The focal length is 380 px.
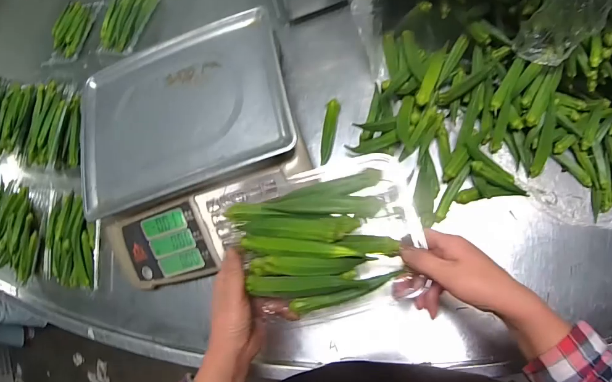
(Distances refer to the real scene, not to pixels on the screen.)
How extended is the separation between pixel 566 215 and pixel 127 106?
684 mm

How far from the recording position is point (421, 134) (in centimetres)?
52.1

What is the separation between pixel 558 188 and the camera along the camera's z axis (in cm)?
48.6

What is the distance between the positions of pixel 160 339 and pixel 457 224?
0.491 meters

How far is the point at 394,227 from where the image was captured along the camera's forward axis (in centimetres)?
37.4

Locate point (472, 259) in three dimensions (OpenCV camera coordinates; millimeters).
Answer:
(148, 65, 318)

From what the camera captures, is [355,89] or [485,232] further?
[355,89]

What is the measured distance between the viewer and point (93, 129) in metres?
0.519

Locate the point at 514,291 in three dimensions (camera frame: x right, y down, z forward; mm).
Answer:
(184, 97, 302)

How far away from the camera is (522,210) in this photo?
490 mm

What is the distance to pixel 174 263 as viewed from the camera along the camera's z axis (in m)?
0.530

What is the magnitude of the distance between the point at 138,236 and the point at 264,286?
0.827 feet

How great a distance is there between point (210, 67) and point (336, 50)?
22.9 centimetres

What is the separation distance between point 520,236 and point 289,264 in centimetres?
34.1

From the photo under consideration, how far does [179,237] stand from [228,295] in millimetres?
191

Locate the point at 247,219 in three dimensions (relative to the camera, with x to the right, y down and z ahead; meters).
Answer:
(-0.062, 0.029, 0.395)

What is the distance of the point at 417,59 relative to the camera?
522 mm

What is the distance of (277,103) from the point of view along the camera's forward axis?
480 millimetres

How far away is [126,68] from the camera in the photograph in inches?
21.06
